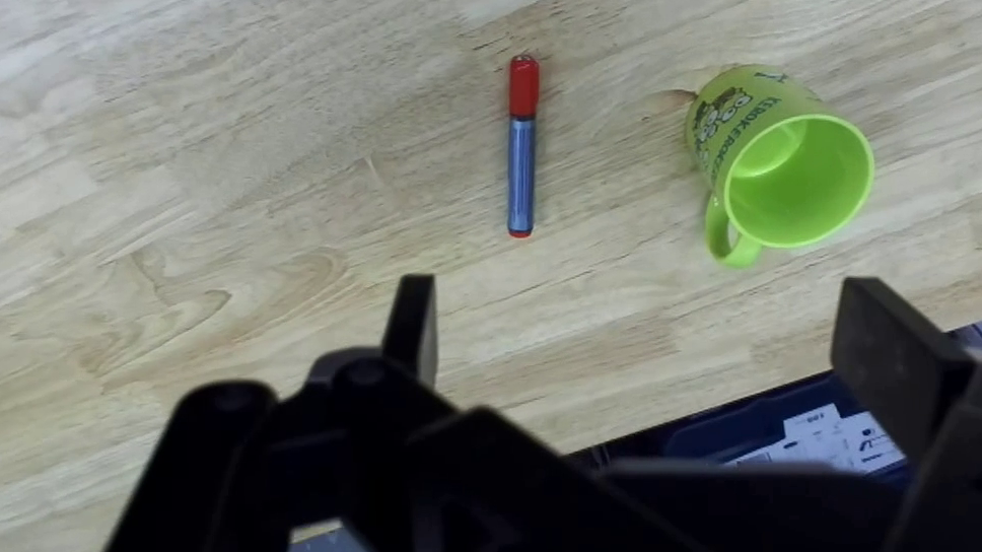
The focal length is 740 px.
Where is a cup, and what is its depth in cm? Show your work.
Position in the image: (783, 153)
Edge pixels: (764, 66), (798, 245)
Size in the image = √((798 - 764)² + (245 - 66)²) = 182 px
Physical size ≈ 11.5 cm
Depth = focal length · physical size / size in the image = 740 · 11.5 / 182 = 46.8 cm
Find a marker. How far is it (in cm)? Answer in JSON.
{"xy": [521, 65], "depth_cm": 47.3}
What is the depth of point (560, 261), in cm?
56.0
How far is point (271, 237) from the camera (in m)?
0.544
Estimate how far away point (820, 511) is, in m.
0.089
